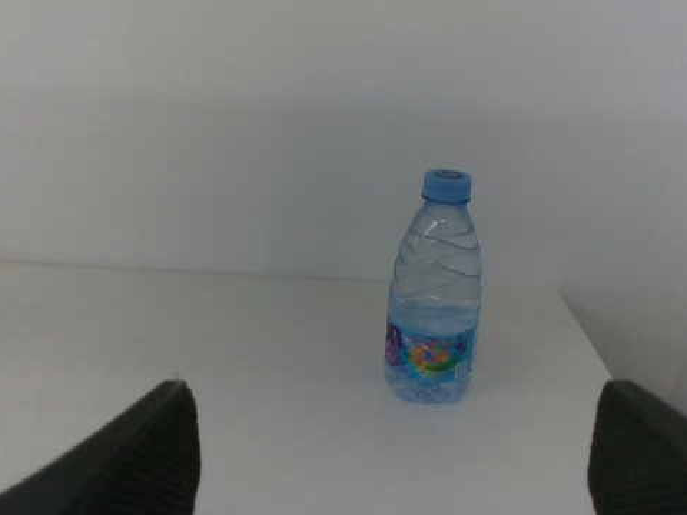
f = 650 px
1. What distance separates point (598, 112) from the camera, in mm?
593 mm
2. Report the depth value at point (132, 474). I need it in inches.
4 in
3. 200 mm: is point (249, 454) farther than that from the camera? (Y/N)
Y
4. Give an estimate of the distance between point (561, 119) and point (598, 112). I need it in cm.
3 cm
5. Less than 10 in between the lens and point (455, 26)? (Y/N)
N
